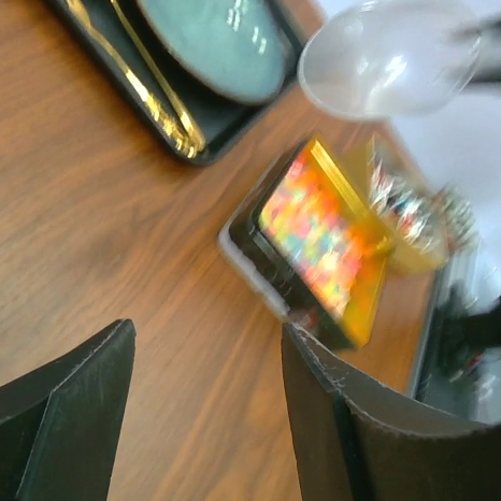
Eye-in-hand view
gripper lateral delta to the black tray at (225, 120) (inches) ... right: 0.2
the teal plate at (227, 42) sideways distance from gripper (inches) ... right: 0.3
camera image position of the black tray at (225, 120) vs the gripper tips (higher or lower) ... higher
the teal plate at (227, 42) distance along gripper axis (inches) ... 16.3
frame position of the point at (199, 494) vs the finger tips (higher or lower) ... lower
